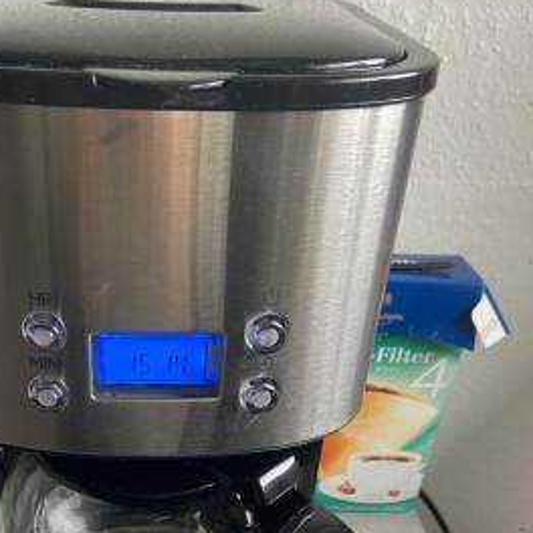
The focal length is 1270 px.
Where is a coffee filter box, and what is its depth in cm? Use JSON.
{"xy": [408, 382], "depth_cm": 75.3}
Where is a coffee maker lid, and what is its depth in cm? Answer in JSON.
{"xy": [152, 47], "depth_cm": 44.7}
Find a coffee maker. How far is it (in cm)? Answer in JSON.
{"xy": [156, 370], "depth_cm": 48.5}
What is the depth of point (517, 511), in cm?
89.5
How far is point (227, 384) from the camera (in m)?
0.49
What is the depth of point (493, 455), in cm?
86.2
